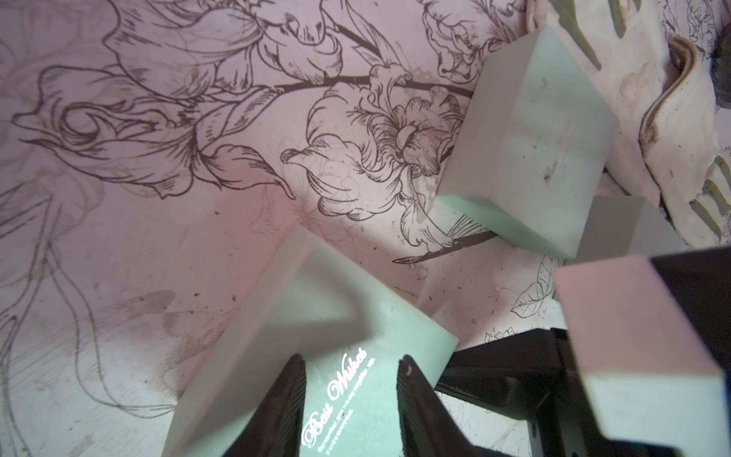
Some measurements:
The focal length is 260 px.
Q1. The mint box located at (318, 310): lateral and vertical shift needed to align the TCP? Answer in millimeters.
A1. Left by 13 mm and up by 17 mm.

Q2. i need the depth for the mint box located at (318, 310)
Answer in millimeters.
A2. 97 mm.

